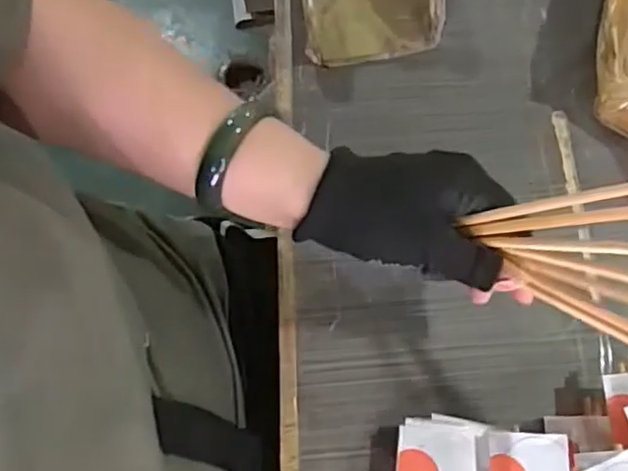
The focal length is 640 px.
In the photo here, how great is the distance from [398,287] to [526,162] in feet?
0.428

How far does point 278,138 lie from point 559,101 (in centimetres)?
23.7

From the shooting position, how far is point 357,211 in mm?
336

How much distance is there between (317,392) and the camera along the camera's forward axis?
1.318ft

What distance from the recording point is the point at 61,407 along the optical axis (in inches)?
10.51

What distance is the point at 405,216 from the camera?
0.334 meters

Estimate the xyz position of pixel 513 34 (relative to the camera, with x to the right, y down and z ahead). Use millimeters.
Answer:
(160, -160, 480)

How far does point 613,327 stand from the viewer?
313 millimetres

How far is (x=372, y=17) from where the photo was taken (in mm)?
486

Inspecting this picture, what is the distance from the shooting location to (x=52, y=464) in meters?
0.266

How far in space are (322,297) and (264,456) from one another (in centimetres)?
10.0

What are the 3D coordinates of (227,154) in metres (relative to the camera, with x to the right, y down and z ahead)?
(-0.044, -0.045, 0.357)

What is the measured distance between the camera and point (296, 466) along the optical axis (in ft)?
1.280

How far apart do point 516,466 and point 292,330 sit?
155 mm

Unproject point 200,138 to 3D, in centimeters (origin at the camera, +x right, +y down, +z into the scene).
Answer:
(-5.8, -5.4, 35.8)

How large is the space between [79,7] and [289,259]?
0.190m

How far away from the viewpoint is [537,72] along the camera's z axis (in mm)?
465
